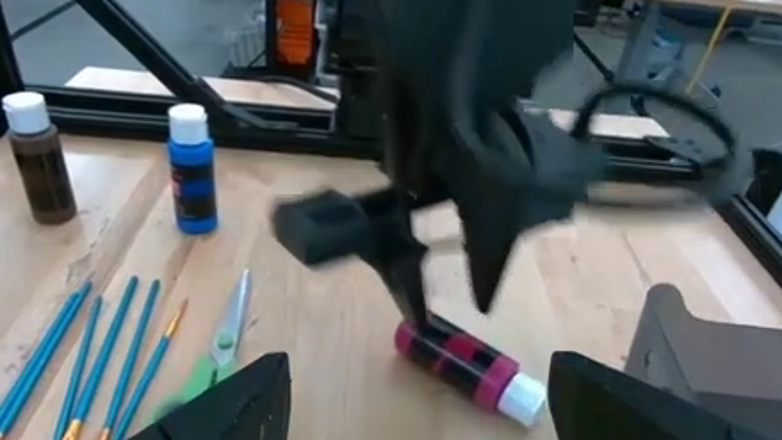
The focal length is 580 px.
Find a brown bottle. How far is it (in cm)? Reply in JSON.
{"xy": [32, 136], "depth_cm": 41.6}
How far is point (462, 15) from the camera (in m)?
0.185
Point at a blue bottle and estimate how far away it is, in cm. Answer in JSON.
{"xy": [191, 145], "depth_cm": 42.1}
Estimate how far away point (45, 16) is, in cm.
329.8
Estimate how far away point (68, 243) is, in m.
0.445
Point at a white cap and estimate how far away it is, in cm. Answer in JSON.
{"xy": [524, 394], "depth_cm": 33.4}
